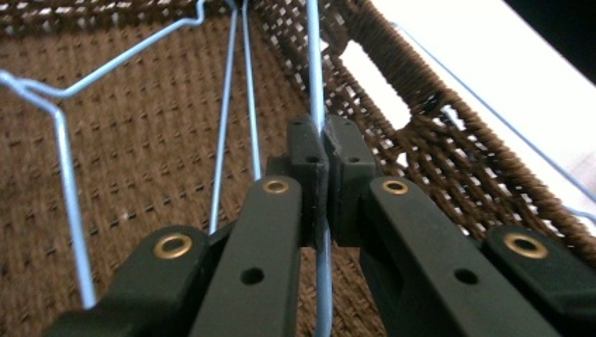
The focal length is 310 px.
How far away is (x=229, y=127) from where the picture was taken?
0.251 metres

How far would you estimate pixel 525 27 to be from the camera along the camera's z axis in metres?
0.553

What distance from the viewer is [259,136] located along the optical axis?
0.255 meters

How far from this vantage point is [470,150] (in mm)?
182

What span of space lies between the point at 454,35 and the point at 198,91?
0.402 m

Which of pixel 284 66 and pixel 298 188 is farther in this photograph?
pixel 284 66

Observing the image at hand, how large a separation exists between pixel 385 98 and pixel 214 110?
18.9 centimetres

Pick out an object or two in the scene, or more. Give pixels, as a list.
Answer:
- blue wire hanger [318, 84]

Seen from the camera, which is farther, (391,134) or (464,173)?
(391,134)

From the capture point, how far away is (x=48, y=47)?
0.233 m

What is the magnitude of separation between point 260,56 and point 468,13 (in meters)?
0.416

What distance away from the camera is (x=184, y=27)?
0.940 ft

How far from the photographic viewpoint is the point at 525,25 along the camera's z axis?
1.823 ft

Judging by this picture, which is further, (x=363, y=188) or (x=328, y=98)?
(x=328, y=98)

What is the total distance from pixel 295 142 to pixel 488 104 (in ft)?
1.295

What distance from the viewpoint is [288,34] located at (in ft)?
0.917

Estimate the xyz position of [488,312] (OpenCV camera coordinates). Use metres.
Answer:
(0.029, 0.022, 0.047)

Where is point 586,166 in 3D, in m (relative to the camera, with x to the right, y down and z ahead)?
(0.380, -0.003, 0.398)
